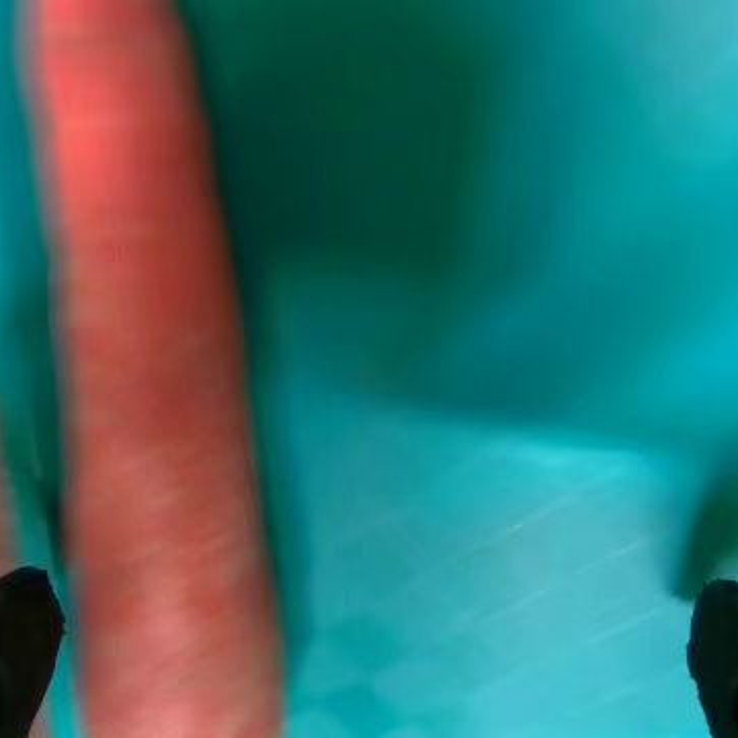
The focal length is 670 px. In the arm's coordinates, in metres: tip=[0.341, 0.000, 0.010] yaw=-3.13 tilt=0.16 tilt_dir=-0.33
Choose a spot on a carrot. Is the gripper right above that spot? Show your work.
Carrot: at (167, 550)
Where the gripper would land: (384, 547)
Error right in the picture ≈ -0.026 m
Error up in the picture ≈ 0.012 m
Picture right, in the arm's axes = (cos(yaw), sin(yaw)) = (cos(-3.13), sin(-3.13)) = (-1.000, -0.012)
Picture up, in the arm's axes = (-sin(yaw), cos(yaw)) = (0.012, -1.000)
Move = error right × picture right + error up × picture up = -0.026 × (-1.000, -0.012) + 0.012 × (0.012, -1.000) = (0.026, -0.012) m
Target = tip + move = (0.341, 0.000) + (0.026, -0.012) = (0.367, -0.012) m
Length of the move = √(0.026² + (-0.012)²) = 0.029 m
Lined up (within 0.02 m)? 0.029 ≥ 0.02, so no
